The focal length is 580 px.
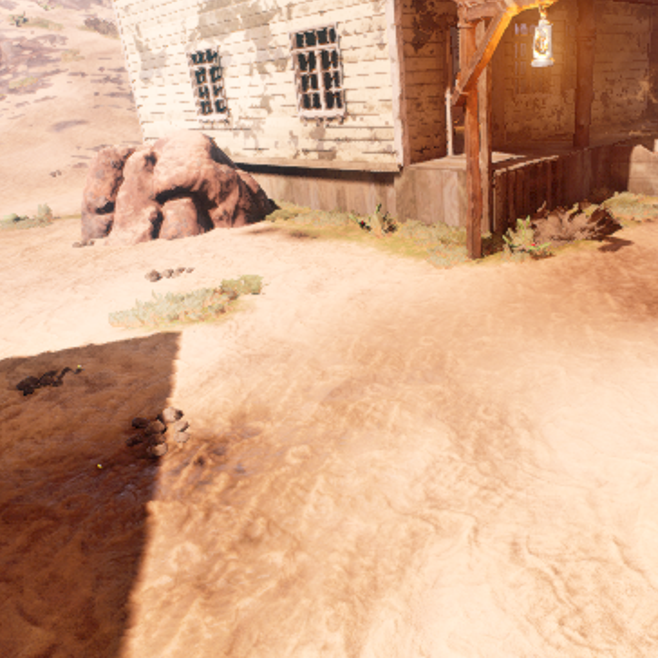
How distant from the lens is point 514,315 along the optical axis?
18.9ft

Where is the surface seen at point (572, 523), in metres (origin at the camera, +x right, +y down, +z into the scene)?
(1.32, 1.04, 2.99)

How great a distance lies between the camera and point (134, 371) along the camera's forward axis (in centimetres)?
563

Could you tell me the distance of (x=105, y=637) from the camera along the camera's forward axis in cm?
284

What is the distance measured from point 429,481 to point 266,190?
1088cm

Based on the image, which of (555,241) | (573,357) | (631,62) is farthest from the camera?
(631,62)

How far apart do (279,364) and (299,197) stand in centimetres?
784

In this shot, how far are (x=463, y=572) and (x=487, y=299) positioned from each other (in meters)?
3.93

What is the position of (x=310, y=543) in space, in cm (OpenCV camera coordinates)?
(-8, 115, 320)

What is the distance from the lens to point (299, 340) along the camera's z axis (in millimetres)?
5832

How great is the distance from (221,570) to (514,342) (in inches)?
128

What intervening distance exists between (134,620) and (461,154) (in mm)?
9463

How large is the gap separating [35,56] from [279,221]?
26.5 metres

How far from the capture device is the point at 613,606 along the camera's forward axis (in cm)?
251

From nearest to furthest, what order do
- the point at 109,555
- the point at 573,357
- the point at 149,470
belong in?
1. the point at 109,555
2. the point at 149,470
3. the point at 573,357

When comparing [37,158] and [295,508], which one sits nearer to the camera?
[295,508]

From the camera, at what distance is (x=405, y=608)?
2684mm

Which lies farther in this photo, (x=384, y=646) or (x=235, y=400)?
(x=235, y=400)

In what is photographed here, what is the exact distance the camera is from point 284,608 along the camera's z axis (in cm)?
282

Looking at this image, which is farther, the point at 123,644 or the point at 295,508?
the point at 295,508

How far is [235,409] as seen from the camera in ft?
15.4

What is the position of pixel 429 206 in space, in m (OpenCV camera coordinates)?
(1.74, -2.07, 9.58)

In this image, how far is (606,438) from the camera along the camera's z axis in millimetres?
3640
